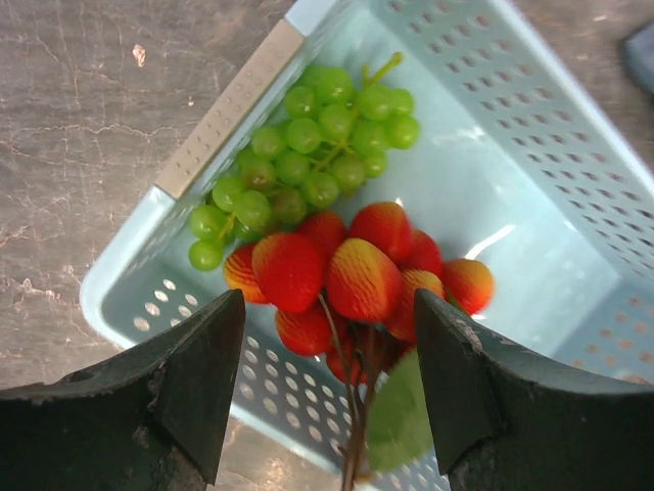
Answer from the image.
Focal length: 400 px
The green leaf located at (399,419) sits 17.4 centimetres from the camera.
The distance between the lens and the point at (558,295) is 29.0 centimetres.
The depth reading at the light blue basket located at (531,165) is 24.9 centimetres.
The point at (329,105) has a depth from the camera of 20.2 centimetres.
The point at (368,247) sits 18.5 centimetres from the camera.
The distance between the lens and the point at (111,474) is 6.3 centimetres.
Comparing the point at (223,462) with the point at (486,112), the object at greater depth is the point at (223,462).
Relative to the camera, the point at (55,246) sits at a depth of 22.9 centimetres.
